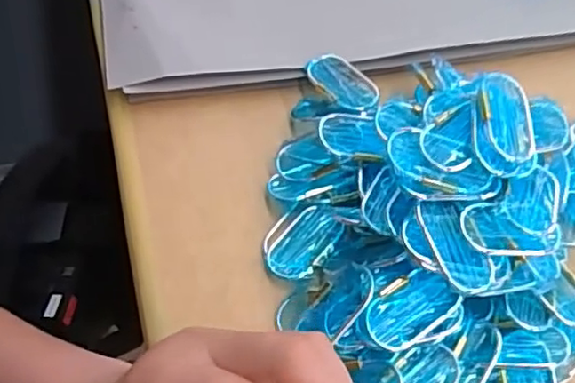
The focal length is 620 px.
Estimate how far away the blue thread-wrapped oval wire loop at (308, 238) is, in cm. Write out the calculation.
Endpoints: (329, 206), (270, 275)
Actual span ≈ 5.5 cm
Apparent span = √((329 − 270)² + (275 − 206)²) = 91 px
Distance from the camera = focal length × actual span / apparent span = 620 × 5.5 / 91 = 37.5 cm
